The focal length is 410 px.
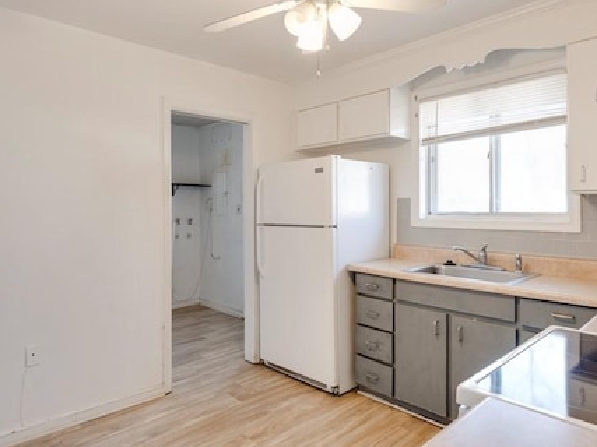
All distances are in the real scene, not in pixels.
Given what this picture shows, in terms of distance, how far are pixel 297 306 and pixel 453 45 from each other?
206 centimetres

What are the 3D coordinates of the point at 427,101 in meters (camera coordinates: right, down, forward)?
(0.93, -0.91, 3.14)

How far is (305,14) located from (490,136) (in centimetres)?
177

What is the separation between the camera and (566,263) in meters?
2.57

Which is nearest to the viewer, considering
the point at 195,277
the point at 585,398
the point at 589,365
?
the point at 585,398

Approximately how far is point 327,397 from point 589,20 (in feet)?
8.69

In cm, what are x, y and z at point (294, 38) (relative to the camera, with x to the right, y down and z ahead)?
(-4, -121, 266)

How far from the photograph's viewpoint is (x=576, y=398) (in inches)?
39.0

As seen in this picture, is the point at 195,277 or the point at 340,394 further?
the point at 195,277

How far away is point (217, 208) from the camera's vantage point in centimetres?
521

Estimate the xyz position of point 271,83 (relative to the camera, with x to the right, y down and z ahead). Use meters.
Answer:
(-0.24, -1.22, 3.53)

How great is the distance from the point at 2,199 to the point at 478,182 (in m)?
2.99

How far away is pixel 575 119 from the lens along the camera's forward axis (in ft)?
7.47

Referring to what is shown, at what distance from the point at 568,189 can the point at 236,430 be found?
2258 millimetres

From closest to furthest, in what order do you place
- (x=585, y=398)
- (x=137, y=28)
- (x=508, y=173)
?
(x=585, y=398), (x=137, y=28), (x=508, y=173)

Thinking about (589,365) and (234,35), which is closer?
(589,365)

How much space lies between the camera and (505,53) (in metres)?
2.73

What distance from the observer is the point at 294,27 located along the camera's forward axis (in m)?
1.71

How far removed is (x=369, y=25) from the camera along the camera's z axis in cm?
252

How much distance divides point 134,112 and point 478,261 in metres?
2.48

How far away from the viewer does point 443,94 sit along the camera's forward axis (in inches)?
120

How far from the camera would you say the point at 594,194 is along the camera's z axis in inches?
93.7
